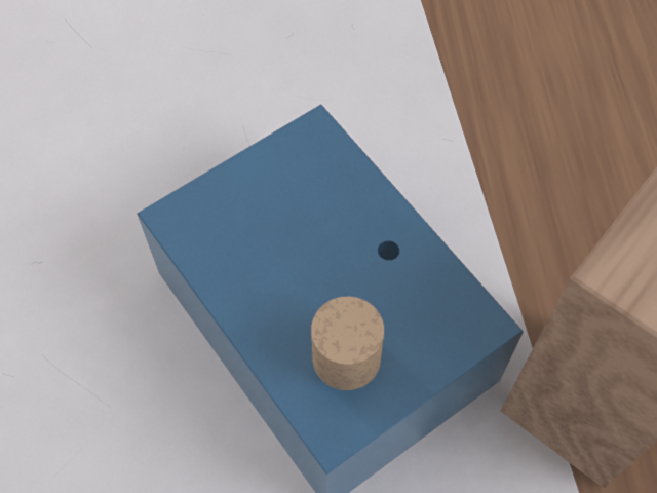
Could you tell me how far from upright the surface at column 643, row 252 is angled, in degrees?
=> Approximately 90°.
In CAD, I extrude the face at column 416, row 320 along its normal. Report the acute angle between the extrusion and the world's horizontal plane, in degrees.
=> Approximately 90°.
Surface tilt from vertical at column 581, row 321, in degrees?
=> Approximately 0°.
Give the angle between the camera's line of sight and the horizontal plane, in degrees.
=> Approximately 62°.
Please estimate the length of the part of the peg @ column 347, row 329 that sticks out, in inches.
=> Approximately 1 inch.
